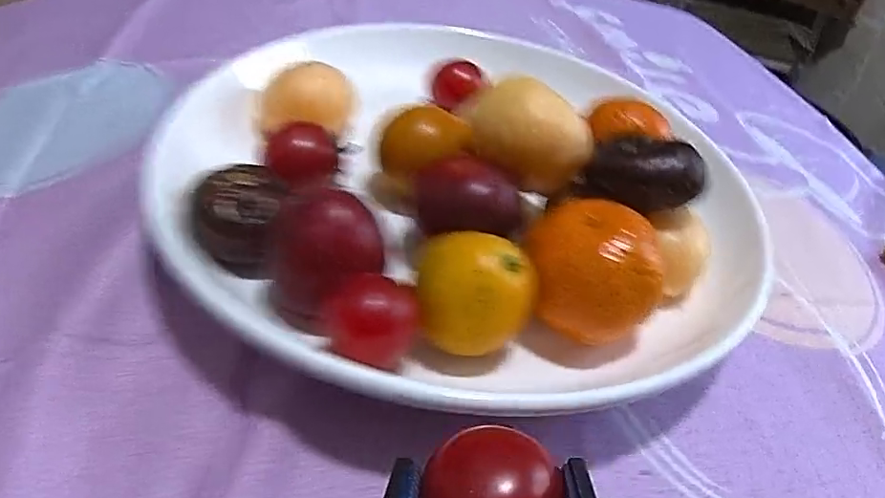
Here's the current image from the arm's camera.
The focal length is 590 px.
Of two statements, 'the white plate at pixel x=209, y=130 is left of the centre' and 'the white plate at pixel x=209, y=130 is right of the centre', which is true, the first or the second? The first.
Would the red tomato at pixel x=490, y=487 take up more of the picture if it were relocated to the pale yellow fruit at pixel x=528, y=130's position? No.
